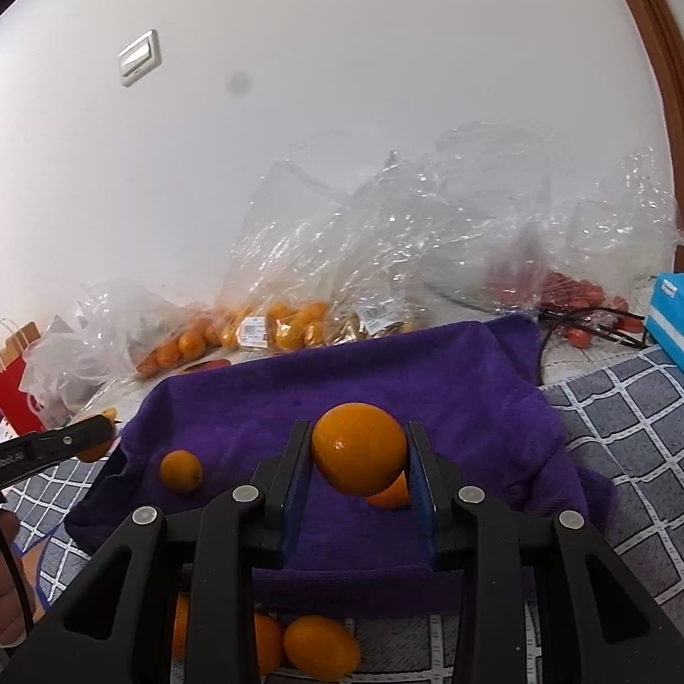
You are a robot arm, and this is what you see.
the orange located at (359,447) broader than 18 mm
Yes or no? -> Yes
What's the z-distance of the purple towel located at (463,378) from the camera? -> Looks like 259 mm.
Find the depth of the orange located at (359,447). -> The orange located at (359,447) sits about 100 mm away.
